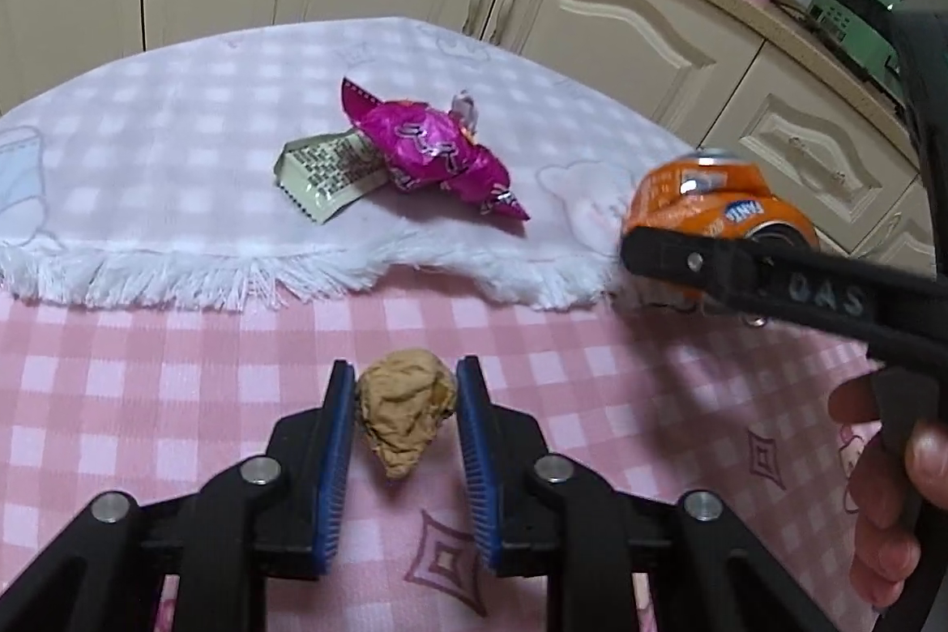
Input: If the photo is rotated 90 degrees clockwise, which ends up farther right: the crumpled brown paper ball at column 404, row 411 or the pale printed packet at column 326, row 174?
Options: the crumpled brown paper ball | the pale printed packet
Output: the pale printed packet
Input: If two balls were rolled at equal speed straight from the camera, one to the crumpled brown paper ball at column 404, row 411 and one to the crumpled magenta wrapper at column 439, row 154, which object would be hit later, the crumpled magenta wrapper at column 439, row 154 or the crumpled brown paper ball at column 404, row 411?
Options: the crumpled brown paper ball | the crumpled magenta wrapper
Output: the crumpled magenta wrapper
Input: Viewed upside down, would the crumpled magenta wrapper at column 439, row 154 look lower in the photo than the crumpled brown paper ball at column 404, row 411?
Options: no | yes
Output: yes
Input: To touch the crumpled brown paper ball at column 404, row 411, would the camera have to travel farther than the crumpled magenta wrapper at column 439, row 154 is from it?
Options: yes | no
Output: no
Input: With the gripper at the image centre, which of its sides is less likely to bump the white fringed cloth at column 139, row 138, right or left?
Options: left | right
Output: right
